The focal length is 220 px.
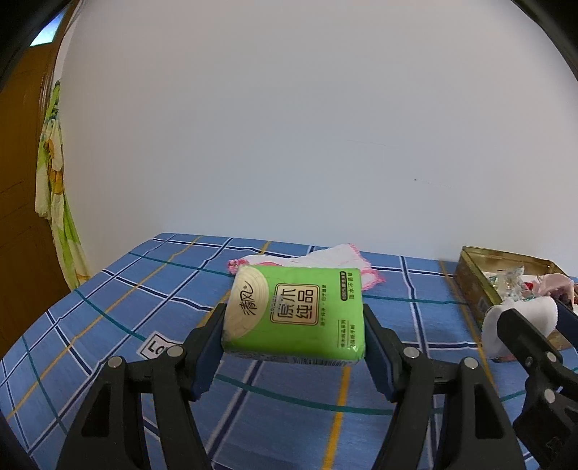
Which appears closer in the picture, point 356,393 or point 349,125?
point 356,393

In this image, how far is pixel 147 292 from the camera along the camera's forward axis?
276 millimetres

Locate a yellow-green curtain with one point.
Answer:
[54, 188]

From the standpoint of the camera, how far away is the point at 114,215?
0.528m

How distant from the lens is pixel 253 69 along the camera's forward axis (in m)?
0.287

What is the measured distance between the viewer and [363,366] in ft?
0.577

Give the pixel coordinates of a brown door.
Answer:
(18, 216)

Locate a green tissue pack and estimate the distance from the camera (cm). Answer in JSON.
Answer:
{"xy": [294, 312], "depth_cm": 10.3}

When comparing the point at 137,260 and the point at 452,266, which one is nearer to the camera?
the point at 452,266

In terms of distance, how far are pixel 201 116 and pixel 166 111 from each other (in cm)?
10.5

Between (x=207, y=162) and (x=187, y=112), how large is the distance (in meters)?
0.121

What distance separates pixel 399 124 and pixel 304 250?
26.4cm

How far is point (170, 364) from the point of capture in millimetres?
65

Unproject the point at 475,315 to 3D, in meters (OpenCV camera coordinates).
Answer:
(0.238, 0.086, 0.204)

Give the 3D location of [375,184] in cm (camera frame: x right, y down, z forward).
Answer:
(13.4, -10.1, 32.7)

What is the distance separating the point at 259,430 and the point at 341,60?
457 millimetres

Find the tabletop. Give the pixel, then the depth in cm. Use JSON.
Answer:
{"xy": [144, 289], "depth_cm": 28.1}

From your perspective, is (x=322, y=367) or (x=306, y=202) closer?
(x=322, y=367)

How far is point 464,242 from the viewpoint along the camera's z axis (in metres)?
0.314

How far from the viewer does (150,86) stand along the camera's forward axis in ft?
1.081

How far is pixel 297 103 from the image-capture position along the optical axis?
0.302 meters
